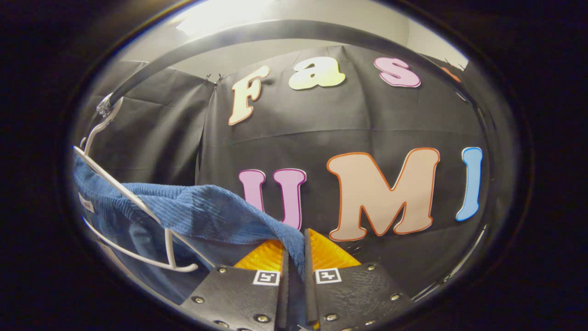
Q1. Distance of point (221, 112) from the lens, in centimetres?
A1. 70.7 cm.

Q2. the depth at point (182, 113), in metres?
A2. 0.604 m.

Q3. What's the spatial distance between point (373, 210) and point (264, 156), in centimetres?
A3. 42.2 cm.

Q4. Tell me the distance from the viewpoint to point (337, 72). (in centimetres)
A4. 46.8 cm.

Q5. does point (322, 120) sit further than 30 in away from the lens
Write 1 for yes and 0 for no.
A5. 0

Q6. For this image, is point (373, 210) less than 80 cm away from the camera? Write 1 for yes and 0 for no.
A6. 1

